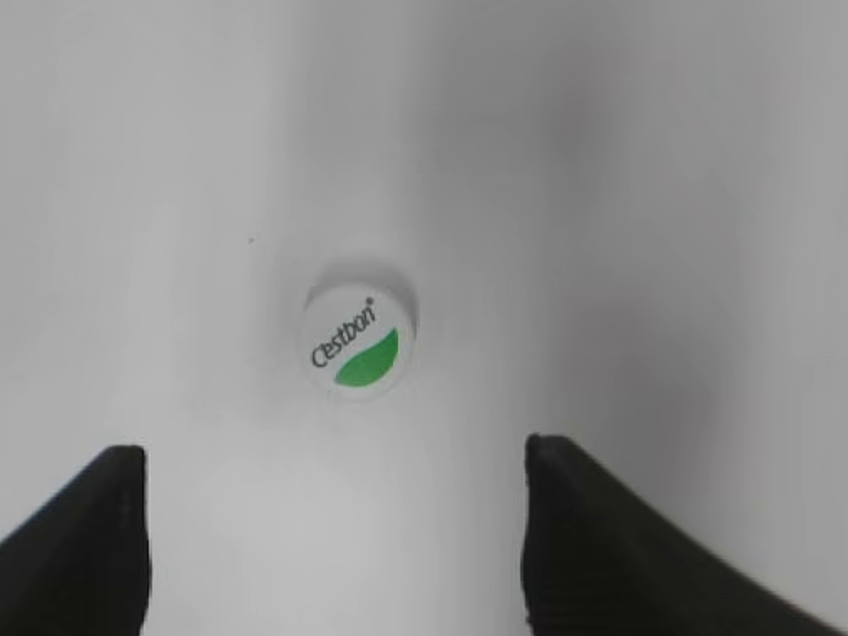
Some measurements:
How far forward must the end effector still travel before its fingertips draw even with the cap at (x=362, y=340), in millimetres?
86 mm
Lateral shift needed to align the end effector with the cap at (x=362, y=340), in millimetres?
Right by 8 mm
